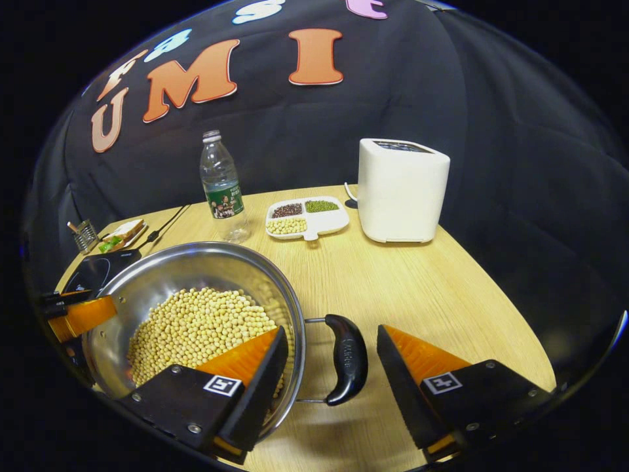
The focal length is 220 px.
1. From the camera's point of view, is the spot at pixel (302, 262) or the white appliance farther away? Not visible? Then just say "missing".
I think the spot at pixel (302, 262).
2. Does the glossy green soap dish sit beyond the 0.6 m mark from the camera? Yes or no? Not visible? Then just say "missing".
missing
3. How far off is the spot at pixel (213, 186) from whoever took this picture? Use m.
Around 0.302 m.
4. How far is the spot at pixel (190, 293) from me, looking through this camera? Use m.
About 0.235 m from the camera.
5. Depth estimate for the bottle, please. Use m. Not visible? Then just say "missing".
It's about 0.308 m away.
6. Do you have the pot in sight? Yes or no?
Yes.
